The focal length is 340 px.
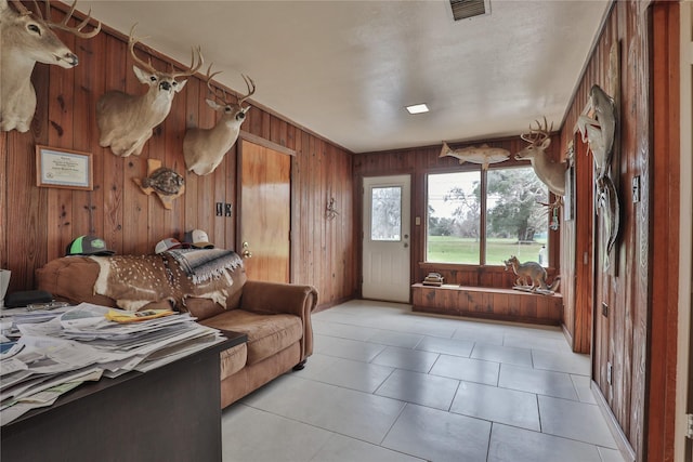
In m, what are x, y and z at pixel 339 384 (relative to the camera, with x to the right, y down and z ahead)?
(-0.05, 1.17, 2.62)

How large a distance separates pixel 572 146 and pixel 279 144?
3.18 metres

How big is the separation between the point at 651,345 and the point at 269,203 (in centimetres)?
347

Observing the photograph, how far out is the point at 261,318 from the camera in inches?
106

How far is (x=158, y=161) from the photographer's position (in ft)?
9.03

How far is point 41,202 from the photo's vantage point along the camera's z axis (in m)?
2.08

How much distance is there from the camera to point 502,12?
2176mm

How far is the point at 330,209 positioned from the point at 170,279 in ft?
10.2

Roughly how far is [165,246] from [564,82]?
376 centimetres

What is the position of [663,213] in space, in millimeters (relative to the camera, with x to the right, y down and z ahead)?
(1296, -71, 1406)

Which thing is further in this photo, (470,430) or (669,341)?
(470,430)

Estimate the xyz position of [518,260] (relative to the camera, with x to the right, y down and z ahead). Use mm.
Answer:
(2404, 409, 4812)

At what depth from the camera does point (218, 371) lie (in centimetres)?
95

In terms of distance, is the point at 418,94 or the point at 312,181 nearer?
the point at 418,94

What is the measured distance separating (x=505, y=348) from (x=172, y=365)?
134 inches

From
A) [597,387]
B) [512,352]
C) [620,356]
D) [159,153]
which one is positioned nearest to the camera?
[620,356]

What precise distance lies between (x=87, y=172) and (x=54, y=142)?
0.24 m

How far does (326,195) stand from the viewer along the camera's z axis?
5223 mm

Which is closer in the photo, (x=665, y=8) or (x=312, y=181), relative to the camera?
(x=665, y=8)

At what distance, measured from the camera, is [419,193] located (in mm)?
5609

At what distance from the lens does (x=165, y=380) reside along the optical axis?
815mm

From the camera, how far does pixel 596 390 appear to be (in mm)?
2373

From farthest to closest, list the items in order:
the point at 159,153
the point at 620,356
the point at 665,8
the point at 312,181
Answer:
the point at 312,181
the point at 159,153
the point at 620,356
the point at 665,8
